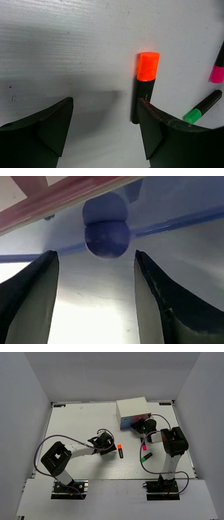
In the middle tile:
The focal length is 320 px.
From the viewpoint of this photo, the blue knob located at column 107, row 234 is 130 mm away.
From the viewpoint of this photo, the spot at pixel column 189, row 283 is 150 mm away.
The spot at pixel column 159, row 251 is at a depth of 161 mm.
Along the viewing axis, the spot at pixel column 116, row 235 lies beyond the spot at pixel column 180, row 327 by 63 mm.
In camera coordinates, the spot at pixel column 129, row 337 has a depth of 179 mm.
